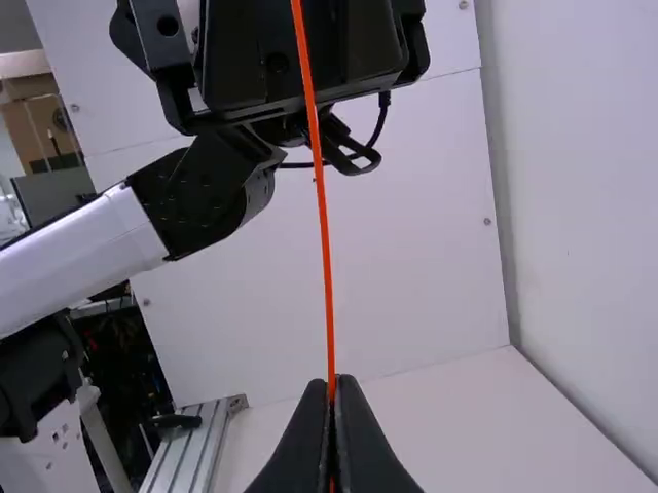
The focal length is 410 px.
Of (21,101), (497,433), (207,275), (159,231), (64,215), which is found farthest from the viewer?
(21,101)

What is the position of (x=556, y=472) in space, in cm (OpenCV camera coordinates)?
(33.9, 33.3, 59.8)

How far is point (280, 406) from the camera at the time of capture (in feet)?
2.915

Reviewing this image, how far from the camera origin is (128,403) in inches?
72.87

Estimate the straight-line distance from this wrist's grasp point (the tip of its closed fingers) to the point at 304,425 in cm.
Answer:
2.7

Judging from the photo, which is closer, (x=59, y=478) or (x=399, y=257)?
(x=59, y=478)

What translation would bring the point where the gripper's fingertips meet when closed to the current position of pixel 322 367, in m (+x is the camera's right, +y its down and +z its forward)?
(-0.018, 0.222, 0.798)

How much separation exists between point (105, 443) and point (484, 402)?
1022 millimetres

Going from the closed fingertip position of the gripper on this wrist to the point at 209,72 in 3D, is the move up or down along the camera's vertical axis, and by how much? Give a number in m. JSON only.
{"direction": "up", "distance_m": 0.090}

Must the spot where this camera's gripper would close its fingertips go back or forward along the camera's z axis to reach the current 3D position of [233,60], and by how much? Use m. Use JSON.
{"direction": "forward", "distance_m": 0.032}

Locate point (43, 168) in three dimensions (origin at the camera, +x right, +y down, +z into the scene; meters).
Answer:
(-1.643, -0.472, 2.287)

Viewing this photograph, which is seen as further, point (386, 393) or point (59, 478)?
point (386, 393)

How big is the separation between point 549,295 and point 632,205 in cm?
28.4

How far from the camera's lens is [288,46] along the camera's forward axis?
135mm

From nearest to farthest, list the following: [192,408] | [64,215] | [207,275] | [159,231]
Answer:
[159,231] → [64,215] → [207,275] → [192,408]

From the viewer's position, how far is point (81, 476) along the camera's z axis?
369mm

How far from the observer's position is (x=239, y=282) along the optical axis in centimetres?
82.8

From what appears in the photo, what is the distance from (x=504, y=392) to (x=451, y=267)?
10.53 inches

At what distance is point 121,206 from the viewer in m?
0.241

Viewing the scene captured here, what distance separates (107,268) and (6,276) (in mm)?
76

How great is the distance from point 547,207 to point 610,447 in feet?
1.292

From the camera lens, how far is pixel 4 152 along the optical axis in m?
2.517

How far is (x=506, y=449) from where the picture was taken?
25.78 inches

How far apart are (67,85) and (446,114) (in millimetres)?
695

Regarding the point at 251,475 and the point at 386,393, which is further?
the point at 386,393

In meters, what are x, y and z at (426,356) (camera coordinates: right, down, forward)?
(0.216, 0.239, 0.909)

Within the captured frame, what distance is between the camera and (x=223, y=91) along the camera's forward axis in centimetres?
12.6
